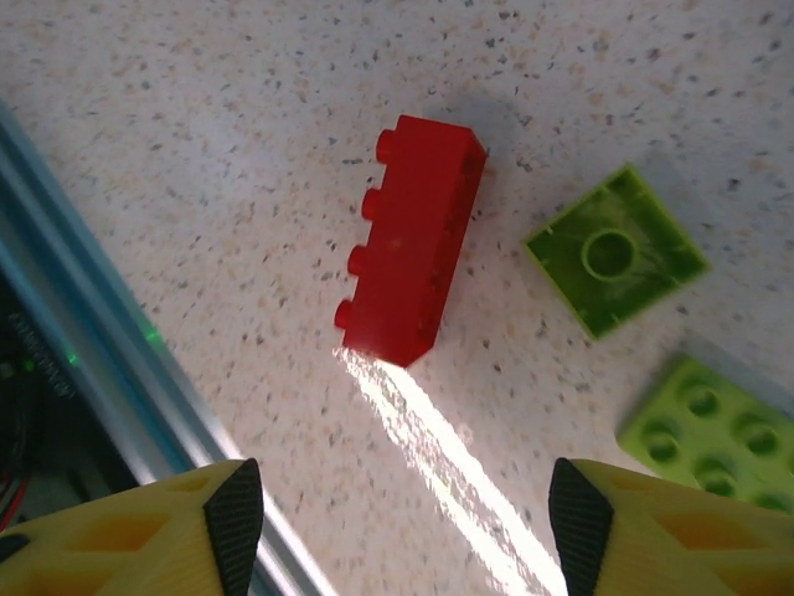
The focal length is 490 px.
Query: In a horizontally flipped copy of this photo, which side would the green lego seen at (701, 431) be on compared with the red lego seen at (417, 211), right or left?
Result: Left
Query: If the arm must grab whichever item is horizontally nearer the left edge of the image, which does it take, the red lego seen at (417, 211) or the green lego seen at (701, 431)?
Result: The red lego
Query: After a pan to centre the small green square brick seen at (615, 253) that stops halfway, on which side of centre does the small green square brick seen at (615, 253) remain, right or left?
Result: Right
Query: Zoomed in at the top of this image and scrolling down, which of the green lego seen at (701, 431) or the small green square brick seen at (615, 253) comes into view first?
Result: The small green square brick
